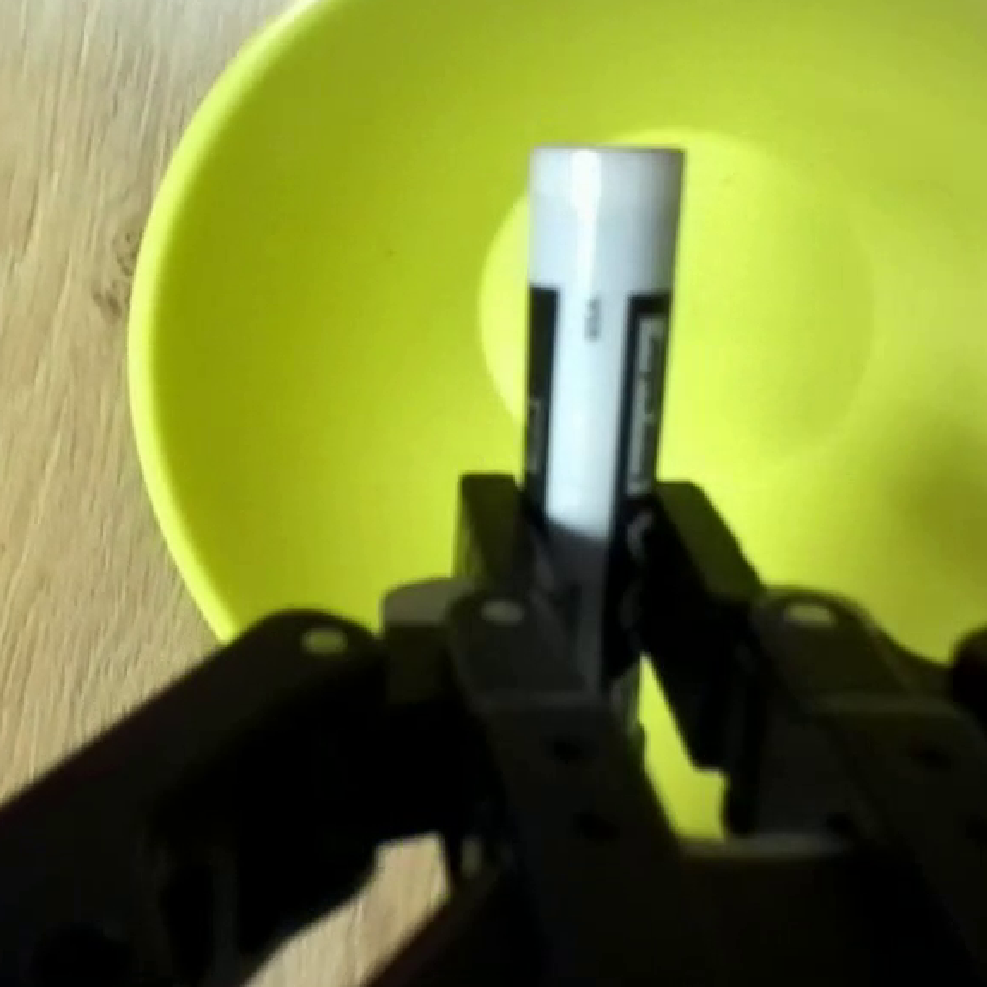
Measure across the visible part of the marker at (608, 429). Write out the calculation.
Real size ≈ 1.6 cm
Edges: (527, 423), (659, 434)
Apparent size = √((659 − 527)² + (434 − 423)²) = 132 px
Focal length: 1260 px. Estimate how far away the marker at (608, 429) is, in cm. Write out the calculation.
Depth = focal length × real size ÷ apparent size = 1260 × 1.6 ÷ 132 = 15.3 cm
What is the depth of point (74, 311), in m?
0.320
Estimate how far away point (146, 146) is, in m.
0.296
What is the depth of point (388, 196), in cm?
24.6
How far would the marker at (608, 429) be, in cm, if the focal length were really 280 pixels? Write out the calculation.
Depth = focal length × real size ÷ apparent size = 280 × 1.6 ÷ 132 = 3.4 cm
